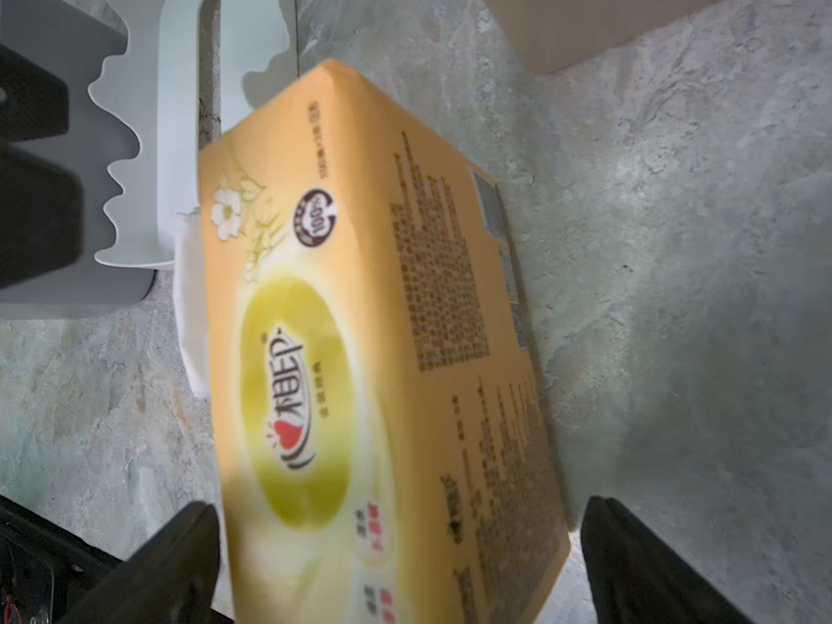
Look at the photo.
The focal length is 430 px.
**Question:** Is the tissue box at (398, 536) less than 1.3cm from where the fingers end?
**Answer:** No.

